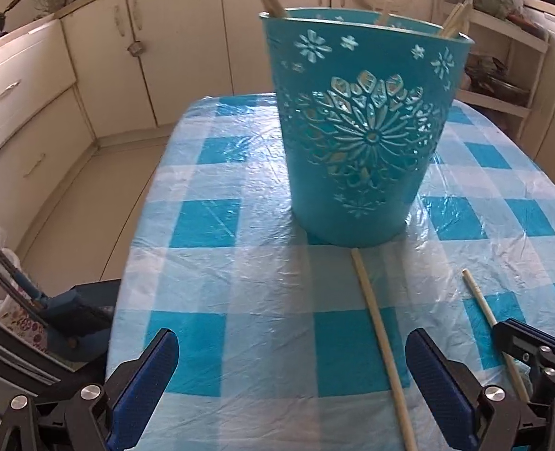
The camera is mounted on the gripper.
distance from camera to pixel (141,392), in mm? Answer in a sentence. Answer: Along the camera's viewing axis, pixel (141,392) is 75 millimetres out.
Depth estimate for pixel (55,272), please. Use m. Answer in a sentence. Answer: The z-distance from the camera to pixel (55,272) is 0.765 metres.
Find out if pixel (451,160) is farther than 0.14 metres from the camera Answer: Yep.
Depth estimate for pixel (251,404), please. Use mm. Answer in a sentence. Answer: Pixel (251,404) sits 139 millimetres from the camera.
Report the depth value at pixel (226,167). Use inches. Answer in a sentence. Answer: From the viewpoint of this photo, pixel (226,167) is 11.5 inches away.
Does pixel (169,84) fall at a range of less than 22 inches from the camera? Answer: Nope.
